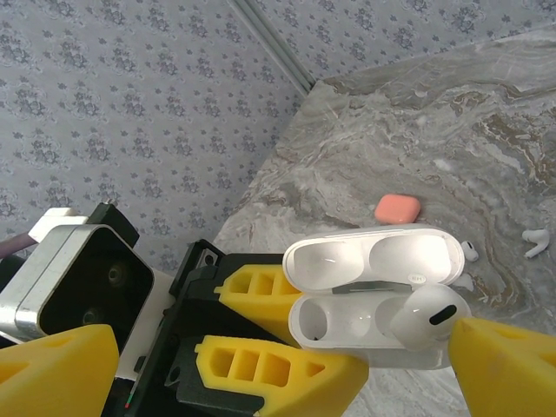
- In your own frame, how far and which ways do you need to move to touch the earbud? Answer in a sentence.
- The three-part move needed to put the fingertips on the earbud is 1.7 inches to the right, 0.1 inches up and 0.2 inches forward.
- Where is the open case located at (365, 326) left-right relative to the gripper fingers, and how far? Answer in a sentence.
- I need to move sideways to line up with the open case, and the move is 1.1 inches to the right.
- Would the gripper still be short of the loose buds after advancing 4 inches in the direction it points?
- Yes.
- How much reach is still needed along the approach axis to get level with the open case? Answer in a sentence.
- The forward distance from the fingertips along the gripper's axis to the open case is 0.6 inches.
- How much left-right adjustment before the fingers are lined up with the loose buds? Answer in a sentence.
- The lateral offset of the loose buds from the gripper fingertips is 10.3 inches to the right.
